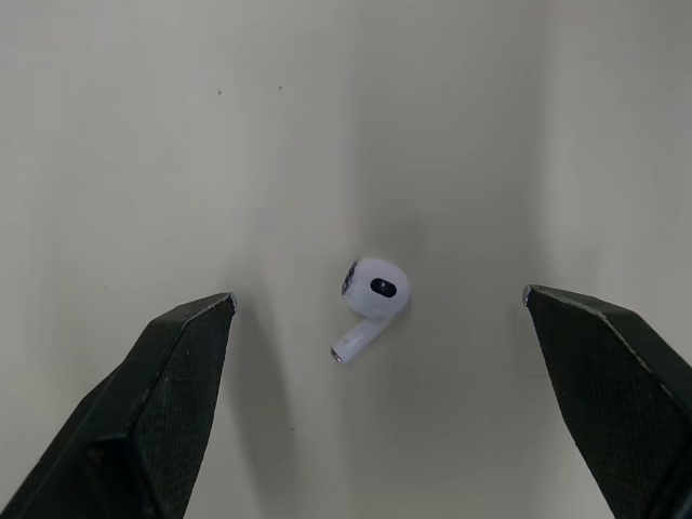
(1) How much is the distance from point (281,203) to point (327,362)? [millimeters] Format: JSON
Solution: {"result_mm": 45}
(2) How far is point (327,362) from me, looking through this camera? [millimeters] Format: JSON
Solution: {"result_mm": 116}
(3) How much distance separates the camera from point (380,63)? [millimeters] Format: JSON
Solution: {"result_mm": 100}
(4) Point (281,203) — depth? [millimeters] Format: JSON
Solution: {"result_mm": 106}
(5) How far is point (297,361) from me, looking through this camera? [millimeters] Format: JSON
Solution: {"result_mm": 116}
(6) depth from camera for point (319,128)
[millimeters] Format: JSON
Solution: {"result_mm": 103}
